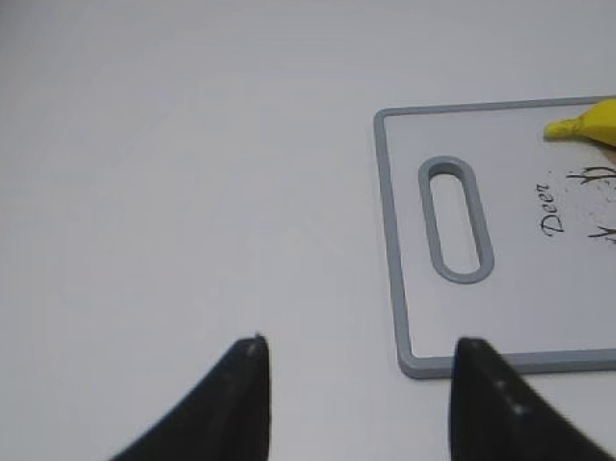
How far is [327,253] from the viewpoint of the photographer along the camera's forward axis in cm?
43.5

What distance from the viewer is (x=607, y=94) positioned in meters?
0.508

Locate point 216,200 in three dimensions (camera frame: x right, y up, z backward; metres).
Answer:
(-0.066, 0.022, -0.476)

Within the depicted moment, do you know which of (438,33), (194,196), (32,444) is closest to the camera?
(32,444)

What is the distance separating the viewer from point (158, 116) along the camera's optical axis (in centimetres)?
54.5

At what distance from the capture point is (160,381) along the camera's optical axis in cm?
38.8

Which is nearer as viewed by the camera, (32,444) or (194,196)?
(32,444)

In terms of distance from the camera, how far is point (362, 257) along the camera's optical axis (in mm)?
429

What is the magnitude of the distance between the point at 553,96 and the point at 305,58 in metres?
0.216

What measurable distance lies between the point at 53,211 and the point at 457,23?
383 mm

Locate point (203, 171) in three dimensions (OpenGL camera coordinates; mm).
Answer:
(-79, 45, -497)

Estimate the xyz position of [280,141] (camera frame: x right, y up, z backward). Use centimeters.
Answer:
(-2.2, 7.0, -51.1)

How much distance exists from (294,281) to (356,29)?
0.944 feet

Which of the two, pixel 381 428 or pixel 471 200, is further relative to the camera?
pixel 471 200

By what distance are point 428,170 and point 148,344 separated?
22.5 centimetres

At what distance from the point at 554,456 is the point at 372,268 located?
13.60 inches

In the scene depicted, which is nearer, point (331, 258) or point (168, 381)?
point (168, 381)

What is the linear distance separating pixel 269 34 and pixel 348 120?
14.6 centimetres

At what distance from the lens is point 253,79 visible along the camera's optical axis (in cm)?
56.6

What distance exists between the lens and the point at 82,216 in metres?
0.480

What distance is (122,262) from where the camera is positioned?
44.8cm

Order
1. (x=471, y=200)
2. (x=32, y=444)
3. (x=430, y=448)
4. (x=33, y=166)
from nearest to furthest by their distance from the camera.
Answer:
(x=430, y=448) < (x=32, y=444) < (x=471, y=200) < (x=33, y=166)

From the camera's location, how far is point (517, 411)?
8.9 cm
